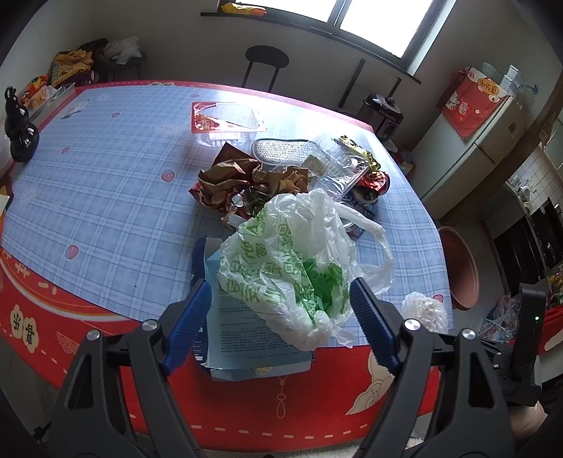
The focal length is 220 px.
What's the depth of the light blue carton at [243, 328] in this frame? Give it in centimeters. Just the number.
22.2
If I'm looking through this camera, how far away is the white plastic bag at [291, 261]? Give it in centimeters. Just the number.
19.7
which one is more distant the surface at [438, 294] or the foam sleeve at [424, 310]
surface at [438, 294]
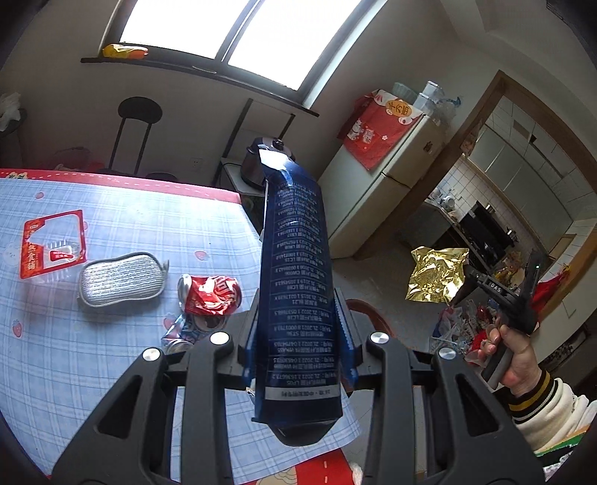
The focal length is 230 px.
What's the depth of the grey padded pouch at [121, 278] in this frame? Give it in centimeters. Just the number.
28.4
If I'm looking through this camera, how far away is the surface at [383, 177]? Give it in centimeters. Just the number.
142.2
which one is more distant the crushed red soda can at [211, 294] or the empty dark blue carton at [295, 261]
crushed red soda can
